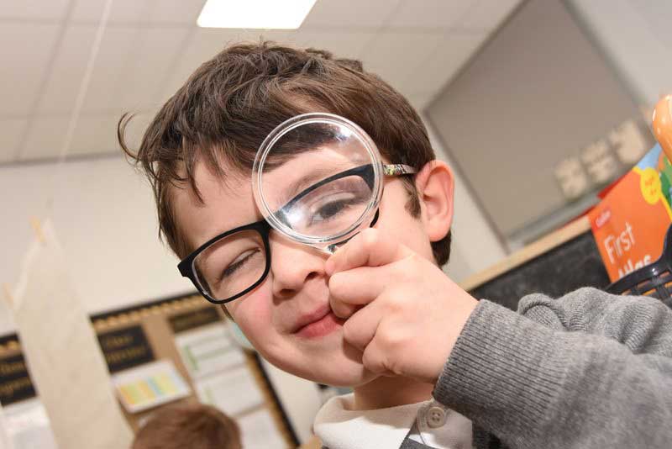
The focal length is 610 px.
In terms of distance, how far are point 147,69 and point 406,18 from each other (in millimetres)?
1750

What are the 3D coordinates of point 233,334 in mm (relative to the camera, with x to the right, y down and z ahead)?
(-649, 697, 3863)

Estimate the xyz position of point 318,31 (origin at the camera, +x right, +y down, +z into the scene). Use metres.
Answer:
(-0.11, -1.22, 3.85)

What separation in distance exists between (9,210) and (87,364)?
1507 millimetres

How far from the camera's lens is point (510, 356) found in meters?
0.60

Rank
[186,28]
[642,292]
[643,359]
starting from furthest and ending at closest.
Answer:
1. [186,28]
2. [642,292]
3. [643,359]

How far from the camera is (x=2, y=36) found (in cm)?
285

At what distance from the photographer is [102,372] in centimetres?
274

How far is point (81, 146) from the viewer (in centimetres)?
405

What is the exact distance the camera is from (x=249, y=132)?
2.83ft

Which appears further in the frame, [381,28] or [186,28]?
[381,28]

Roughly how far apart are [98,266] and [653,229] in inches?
139

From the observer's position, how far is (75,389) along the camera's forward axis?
8.97ft

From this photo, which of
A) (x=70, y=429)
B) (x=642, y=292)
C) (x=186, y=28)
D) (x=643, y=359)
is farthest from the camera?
(x=186, y=28)

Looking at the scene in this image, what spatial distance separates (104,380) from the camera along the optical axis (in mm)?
2738

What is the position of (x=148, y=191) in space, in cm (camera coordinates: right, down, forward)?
(-132, -23, 428)

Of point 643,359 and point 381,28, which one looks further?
point 381,28

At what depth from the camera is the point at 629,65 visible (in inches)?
158

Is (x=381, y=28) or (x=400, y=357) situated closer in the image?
(x=400, y=357)

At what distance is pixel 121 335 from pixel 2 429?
4.24ft

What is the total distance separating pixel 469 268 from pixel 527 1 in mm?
2199

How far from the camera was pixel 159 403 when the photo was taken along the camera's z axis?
3.48m

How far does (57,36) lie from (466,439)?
2978 mm
